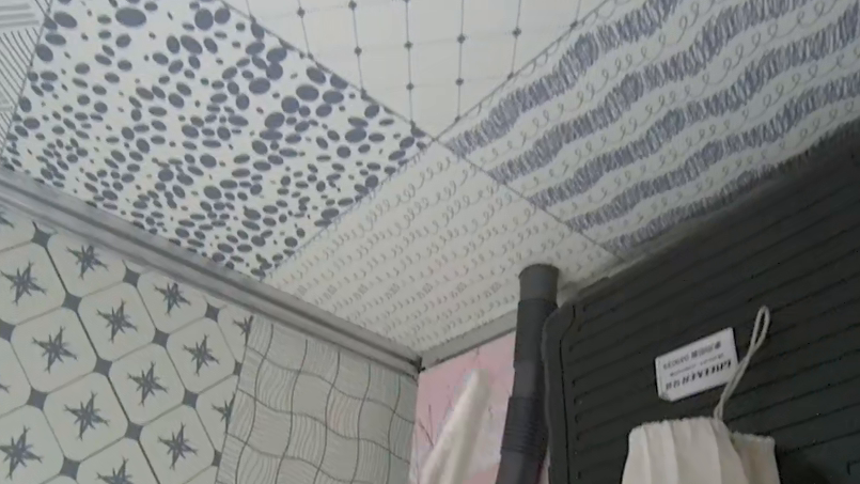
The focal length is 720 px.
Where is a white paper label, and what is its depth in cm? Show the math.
Location: (696, 367)
Endpoints: (657, 384), (736, 351)
Apparent size = sqrt((736 - 657)^2 + (384 - 351)^2) = 86 px
Real size: about 6.5 cm
Distance = focal length * real size / apparent size = 720 * 6.5 / 86 = 54.4 cm
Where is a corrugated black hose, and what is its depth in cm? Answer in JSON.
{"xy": [525, 438], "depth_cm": 77.4}
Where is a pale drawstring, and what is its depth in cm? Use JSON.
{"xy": [760, 327], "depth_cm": 53.9}
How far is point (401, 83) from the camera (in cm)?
62.8
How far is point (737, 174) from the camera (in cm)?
66.4
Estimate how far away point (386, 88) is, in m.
0.634
